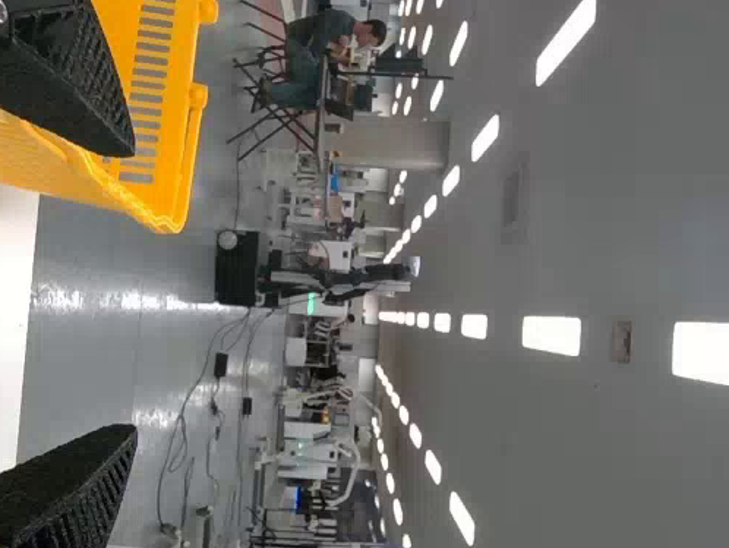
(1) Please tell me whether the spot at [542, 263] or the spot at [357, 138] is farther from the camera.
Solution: The spot at [357, 138].
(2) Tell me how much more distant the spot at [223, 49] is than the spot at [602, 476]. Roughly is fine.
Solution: 73 centimeters.
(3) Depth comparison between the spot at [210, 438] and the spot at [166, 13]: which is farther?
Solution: The spot at [210, 438].
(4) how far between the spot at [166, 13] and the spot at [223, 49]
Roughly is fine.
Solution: 414 centimeters.
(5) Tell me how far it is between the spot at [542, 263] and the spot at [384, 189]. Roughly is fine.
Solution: 441 centimeters.
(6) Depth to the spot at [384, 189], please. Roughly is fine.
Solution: 900 centimeters.
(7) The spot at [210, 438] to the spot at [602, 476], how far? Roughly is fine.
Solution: 295 centimeters.
